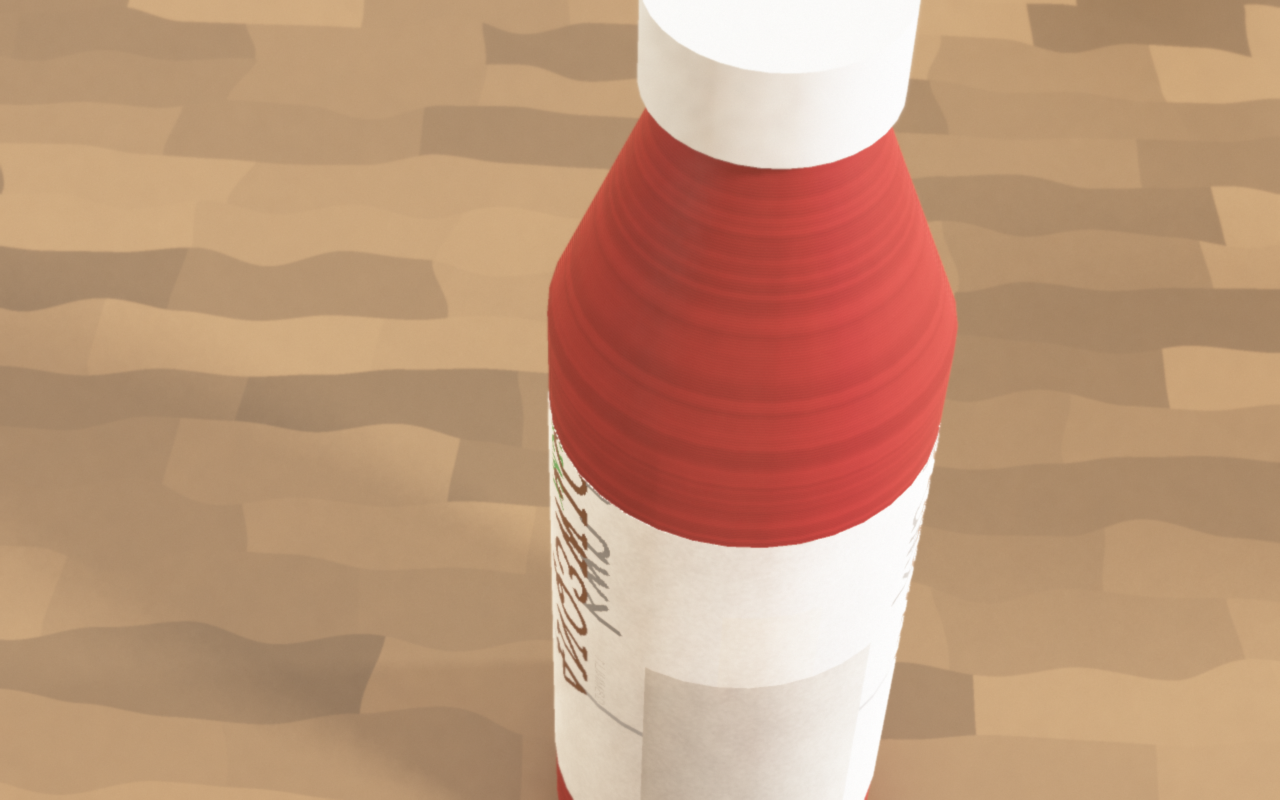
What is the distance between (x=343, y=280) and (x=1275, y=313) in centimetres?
18.8

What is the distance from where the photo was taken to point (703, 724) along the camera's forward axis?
28.2 cm

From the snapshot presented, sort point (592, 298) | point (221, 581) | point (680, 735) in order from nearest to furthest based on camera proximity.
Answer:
point (592, 298) → point (680, 735) → point (221, 581)

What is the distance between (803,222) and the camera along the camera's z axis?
0.227 m

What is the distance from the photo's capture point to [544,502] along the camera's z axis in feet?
1.248

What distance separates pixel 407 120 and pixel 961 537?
0.517ft

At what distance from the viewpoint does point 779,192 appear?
22.5 centimetres

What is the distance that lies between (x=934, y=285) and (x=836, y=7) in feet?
0.140

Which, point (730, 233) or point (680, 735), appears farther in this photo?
point (680, 735)

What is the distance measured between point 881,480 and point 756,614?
2.5 centimetres

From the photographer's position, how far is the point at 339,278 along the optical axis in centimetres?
41.8

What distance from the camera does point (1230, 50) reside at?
472mm

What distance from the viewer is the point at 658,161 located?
23.1 cm

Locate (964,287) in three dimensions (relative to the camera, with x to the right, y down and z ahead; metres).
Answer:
(0.066, -0.023, 0.420)

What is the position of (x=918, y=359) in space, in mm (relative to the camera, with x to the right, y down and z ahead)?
(33, -5, 244)

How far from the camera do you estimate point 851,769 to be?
0.306 m

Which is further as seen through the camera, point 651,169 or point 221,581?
point 221,581
